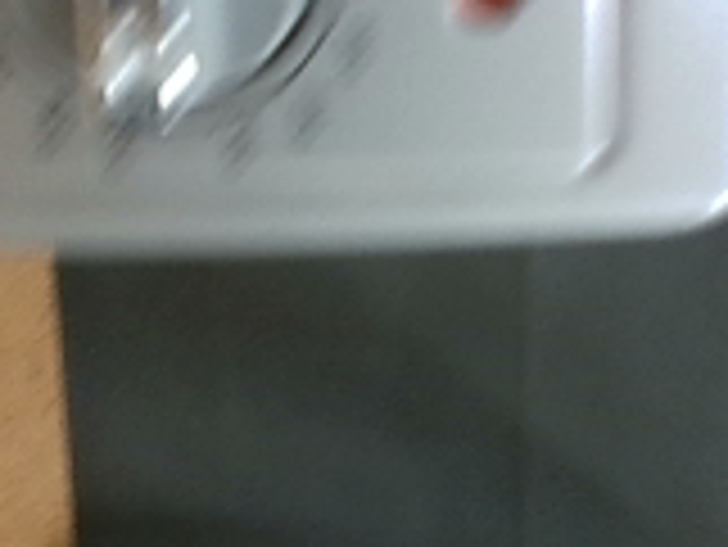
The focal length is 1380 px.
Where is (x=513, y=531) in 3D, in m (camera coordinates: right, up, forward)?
(0.061, -0.106, 0.579)

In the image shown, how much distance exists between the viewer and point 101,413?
591mm

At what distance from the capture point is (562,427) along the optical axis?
1.809ft

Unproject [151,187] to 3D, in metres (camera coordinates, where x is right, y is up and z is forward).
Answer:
(-0.026, 0.010, 0.167)

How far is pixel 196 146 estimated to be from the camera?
0.165 meters

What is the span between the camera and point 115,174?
0.166 meters

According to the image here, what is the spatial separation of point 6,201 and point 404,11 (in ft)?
0.176

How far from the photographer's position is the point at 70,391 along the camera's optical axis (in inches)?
23.16

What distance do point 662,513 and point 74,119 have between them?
439 millimetres

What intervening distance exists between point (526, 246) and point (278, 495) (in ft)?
0.524

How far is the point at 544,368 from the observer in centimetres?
54.2

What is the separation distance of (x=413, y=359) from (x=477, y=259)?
0.052 m

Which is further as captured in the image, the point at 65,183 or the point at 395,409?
the point at 395,409

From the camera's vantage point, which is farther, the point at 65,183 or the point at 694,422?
the point at 694,422

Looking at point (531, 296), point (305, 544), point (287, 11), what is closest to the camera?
point (287, 11)

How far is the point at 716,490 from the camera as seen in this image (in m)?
0.549

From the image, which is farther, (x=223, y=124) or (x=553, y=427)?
(x=553, y=427)

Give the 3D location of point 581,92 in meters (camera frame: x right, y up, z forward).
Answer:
(0.026, 0.022, 0.166)

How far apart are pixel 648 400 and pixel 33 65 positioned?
411mm

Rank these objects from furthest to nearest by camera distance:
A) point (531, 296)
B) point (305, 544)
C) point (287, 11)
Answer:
point (305, 544), point (531, 296), point (287, 11)

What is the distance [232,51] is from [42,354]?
1.403ft

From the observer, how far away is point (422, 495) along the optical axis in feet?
1.903

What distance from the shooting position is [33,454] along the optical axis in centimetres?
55.8
